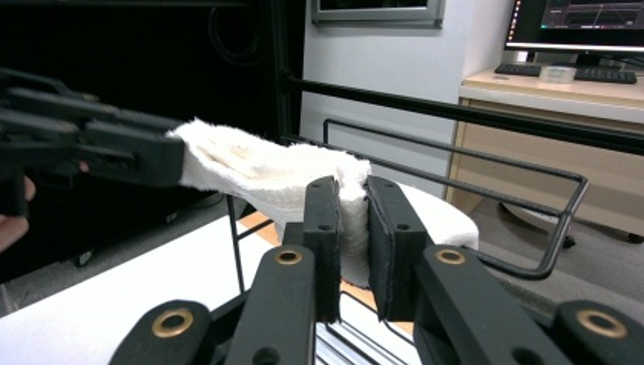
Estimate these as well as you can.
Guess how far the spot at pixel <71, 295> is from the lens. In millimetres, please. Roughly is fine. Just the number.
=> 455
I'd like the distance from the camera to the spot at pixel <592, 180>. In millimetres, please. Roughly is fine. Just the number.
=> 1082
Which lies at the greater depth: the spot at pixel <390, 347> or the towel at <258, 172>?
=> spot at pixel <390, 347>
